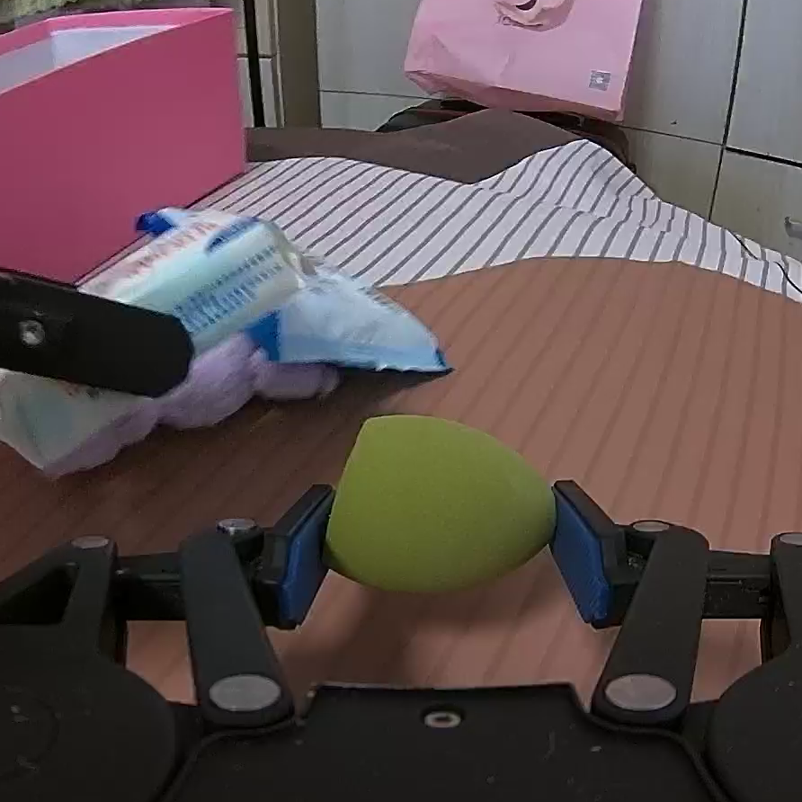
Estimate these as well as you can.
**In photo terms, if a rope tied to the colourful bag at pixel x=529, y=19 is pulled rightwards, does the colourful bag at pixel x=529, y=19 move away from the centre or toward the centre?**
Away from the centre.

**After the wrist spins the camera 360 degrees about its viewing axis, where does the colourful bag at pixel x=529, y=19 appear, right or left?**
Right.

